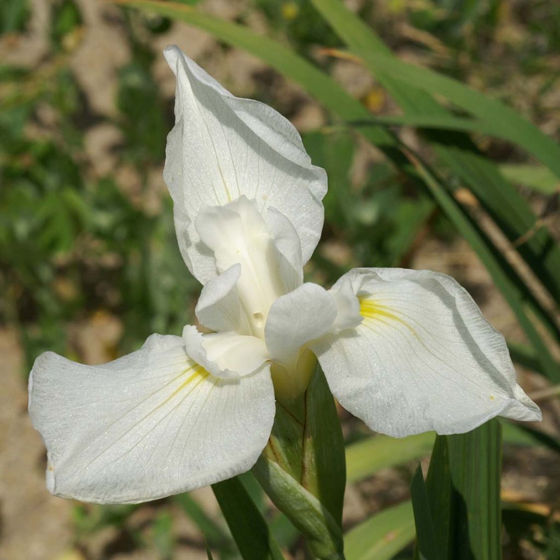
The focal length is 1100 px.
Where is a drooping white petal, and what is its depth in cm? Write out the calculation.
Position in the image: (145, 423)
Opposite edges: (34, 425), (273, 420)
Span in pixels = sqrt((273 - 34)**2 + (425 - 420)**2) = 239 px
Actual span ~ 4.7 cm
Depth = focal length * actual span / span in pixels = 1100 * 4.7 / 239 = 21.6 cm
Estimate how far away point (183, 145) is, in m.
0.243
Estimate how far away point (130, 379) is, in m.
0.224
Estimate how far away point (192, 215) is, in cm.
24.6
